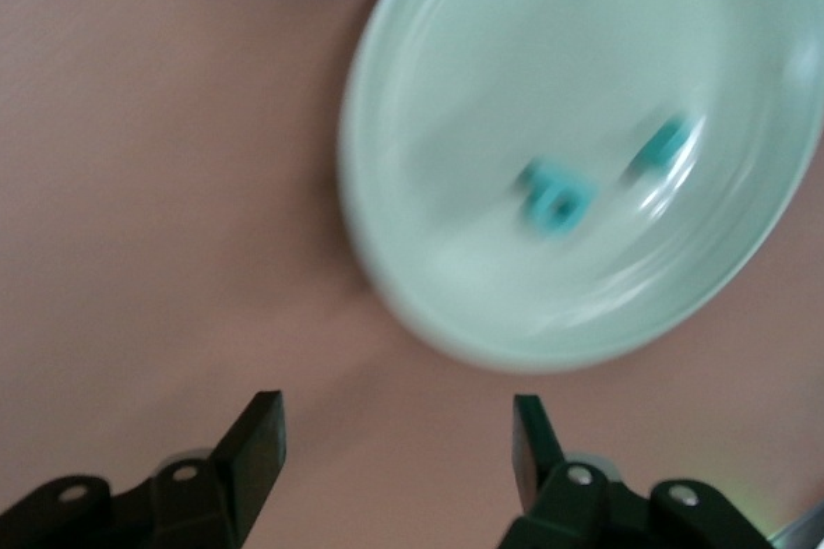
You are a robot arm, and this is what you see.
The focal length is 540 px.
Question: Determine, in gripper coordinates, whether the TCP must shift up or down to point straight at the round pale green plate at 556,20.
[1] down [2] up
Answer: 2

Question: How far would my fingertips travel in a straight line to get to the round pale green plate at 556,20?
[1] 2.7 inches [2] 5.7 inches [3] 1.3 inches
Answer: 2

